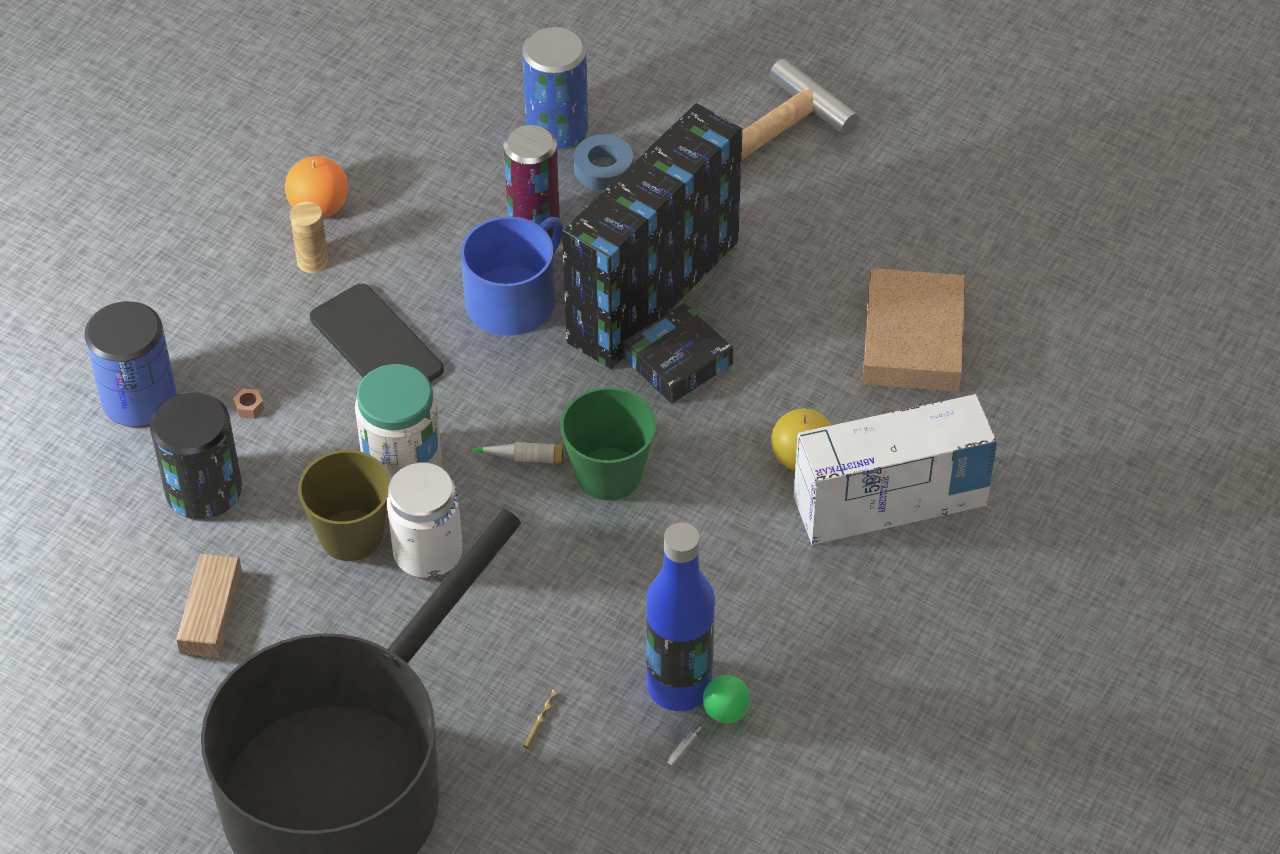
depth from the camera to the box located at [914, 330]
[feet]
Somewhere near 9 feet.

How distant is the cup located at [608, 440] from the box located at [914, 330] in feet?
Roughly 1 foot.

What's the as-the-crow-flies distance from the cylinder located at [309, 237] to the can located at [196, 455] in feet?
Approximately 1 foot.

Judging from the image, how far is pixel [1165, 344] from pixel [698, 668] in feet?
About 2 feet, straight-line.

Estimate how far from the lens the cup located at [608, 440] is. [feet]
It's roughly 9 feet from the lens.

